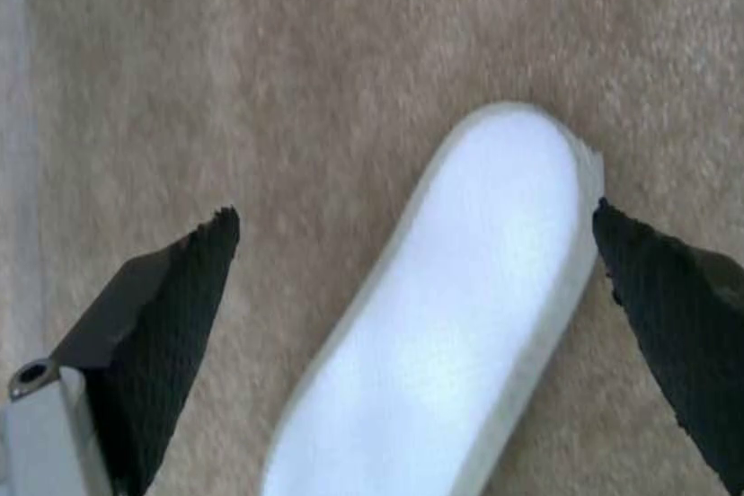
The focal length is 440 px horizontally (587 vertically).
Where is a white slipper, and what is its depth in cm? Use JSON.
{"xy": [399, 420], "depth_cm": 22.6}
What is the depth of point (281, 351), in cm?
27.7
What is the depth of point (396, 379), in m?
0.227
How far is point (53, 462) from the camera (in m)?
0.060
